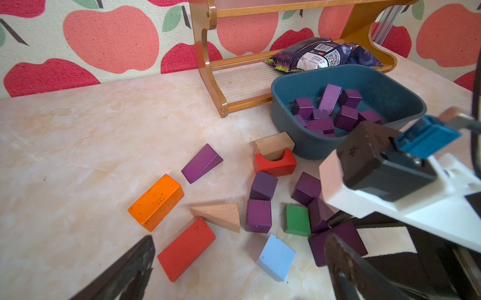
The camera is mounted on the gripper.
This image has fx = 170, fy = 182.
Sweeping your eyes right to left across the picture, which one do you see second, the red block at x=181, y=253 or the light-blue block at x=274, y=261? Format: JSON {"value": "the red block"}
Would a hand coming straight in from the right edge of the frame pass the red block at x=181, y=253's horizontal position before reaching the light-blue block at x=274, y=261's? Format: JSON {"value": "no"}
